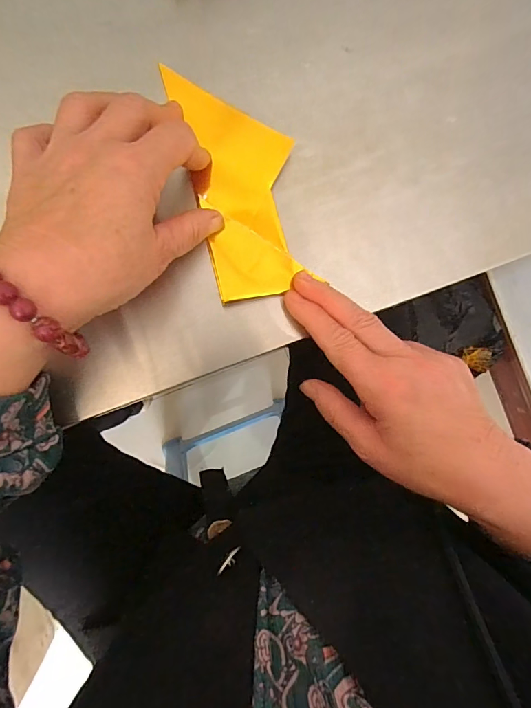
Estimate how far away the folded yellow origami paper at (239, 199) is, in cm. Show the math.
Endpoints: (160, 63), (226, 304)
Real size: about 16.9 cm
Size in pixels = sqrt((226 - 160)^2 + (304 - 63)^2) = 250 px
Focal length: about 390 px
Distance from the camera = focal length * real size / size in pixels = 390 * 16.9 / 250 = 26.4 cm
